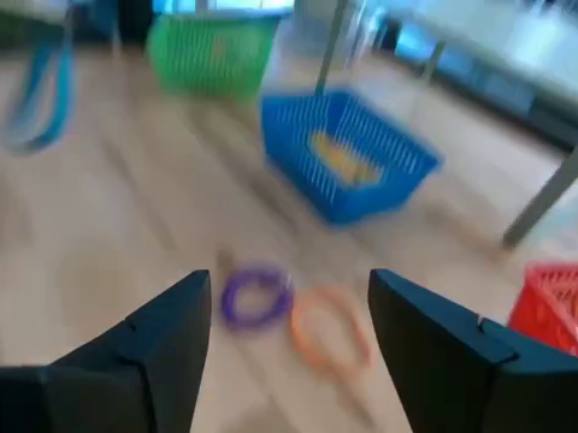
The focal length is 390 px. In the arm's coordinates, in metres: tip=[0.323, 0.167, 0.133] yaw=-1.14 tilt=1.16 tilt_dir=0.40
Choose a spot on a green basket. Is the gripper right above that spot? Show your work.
Green basket: at (206, 64)
Where the gripper would land: below the picture
Gap right in the picture ~ -0.071 m
Gap up in the picture ~ 0.405 m
Picture right, in the arm's axes = (cos(yaw), sin(yaw)) = (cos(-1.14), sin(-1.14)) = (0.418, -0.909)
Picture up, in the arm's axes = (-sin(yaw), cos(yaw)) = (0.909, 0.418)
Move = gap right * picture right + gap up * picture up = -0.071 * (0.418, -0.909) + 0.405 * (0.909, 0.418) = (0.338, 0.234) m
New position = tip + move = (0.323, 0.167) + (0.338, 0.234) = (0.661, 0.401) m
Distance to move = sqrt(0.338**2 + 0.234**2) = 0.411 m
Lined up (within 0.02 m)? 0.411 >= 0.02, so no
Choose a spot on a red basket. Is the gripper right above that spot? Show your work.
Red basket: at (556, 314)
Where the gripper would land: below the picture
Gap right in the picture ~ 0.179 m
Gap up in the picture ~ 0.064 m
Picture right, in the arm's axes = (cos(yaw), sin(yaw)) = (cos(-1.14), sin(-1.14)) = (0.418, -0.909)
Picture up, in the arm's axes = (-sin(yaw), cos(yaw)) = (0.909, 0.418)
Move = gap right * picture right + gap up * picture up = 0.179 * (0.418, -0.909) + 0.064 * (0.909, 0.418) = (0.133, -0.136) m
New position = tip + move = (0.323, 0.167) + (0.133, -0.136) = (0.456, 0.031) m
Distance to move = sqrt(0.133**2 + (-0.136)**2) = 0.190 m
Lined up (within 0.02 m)? 0.190 >= 0.02, so no
